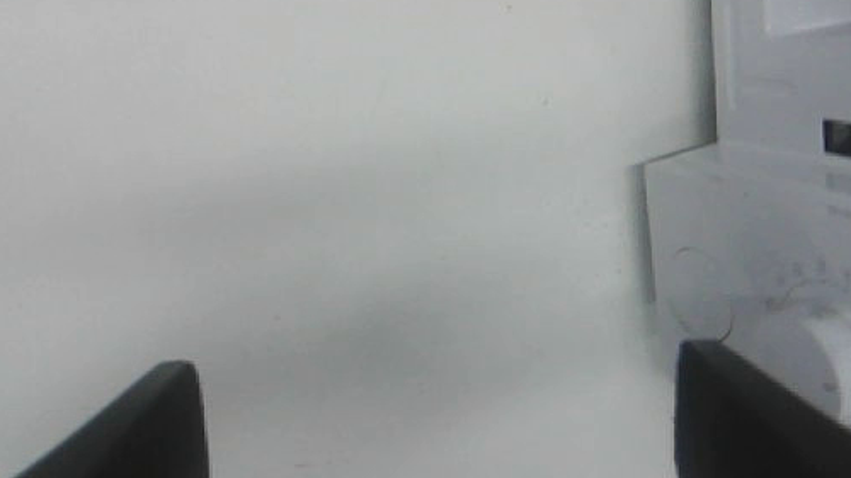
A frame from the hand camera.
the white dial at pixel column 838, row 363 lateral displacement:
11.5 centimetres right
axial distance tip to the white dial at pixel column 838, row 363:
10.1 centimetres
